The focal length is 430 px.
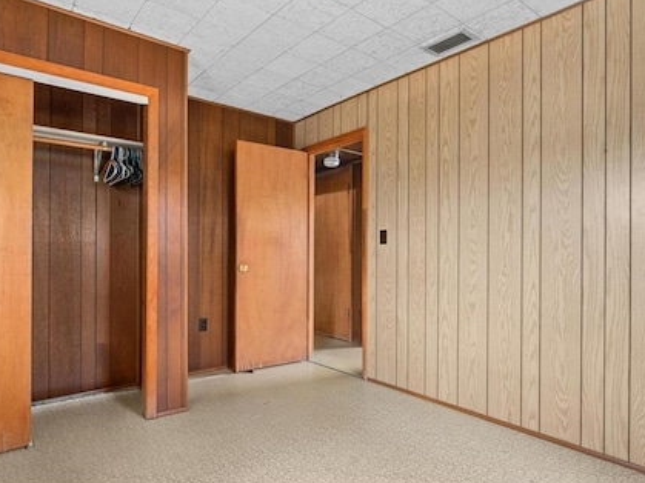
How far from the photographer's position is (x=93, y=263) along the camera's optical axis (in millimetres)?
3252

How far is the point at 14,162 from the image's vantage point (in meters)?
2.31

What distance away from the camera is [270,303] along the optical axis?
13.8 ft

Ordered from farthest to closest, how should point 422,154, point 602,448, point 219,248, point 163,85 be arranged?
point 219,248
point 422,154
point 163,85
point 602,448

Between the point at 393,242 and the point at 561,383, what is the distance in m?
1.57

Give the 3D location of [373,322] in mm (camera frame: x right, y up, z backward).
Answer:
(433, -713, -3808)

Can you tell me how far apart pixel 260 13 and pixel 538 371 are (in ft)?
9.04

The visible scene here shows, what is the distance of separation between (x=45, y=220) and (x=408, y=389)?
10.1 feet

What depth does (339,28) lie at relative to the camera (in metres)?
2.85

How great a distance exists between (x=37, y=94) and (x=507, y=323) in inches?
143

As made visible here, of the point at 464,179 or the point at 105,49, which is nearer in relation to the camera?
the point at 105,49

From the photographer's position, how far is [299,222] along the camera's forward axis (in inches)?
176

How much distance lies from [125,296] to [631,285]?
3381 mm

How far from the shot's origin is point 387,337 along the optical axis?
369 cm

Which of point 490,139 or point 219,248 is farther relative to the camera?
point 219,248

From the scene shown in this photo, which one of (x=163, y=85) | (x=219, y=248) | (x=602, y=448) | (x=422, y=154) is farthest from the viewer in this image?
(x=219, y=248)

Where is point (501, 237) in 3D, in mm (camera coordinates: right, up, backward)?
(1167, 19, -2973)

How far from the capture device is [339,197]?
5.99 m

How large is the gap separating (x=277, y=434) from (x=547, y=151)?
7.81 feet

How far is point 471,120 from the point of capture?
10.4 feet

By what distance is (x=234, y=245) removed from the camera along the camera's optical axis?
4.10 meters

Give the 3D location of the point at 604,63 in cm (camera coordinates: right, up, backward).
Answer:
(152, 96, -255)

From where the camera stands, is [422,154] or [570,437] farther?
[422,154]
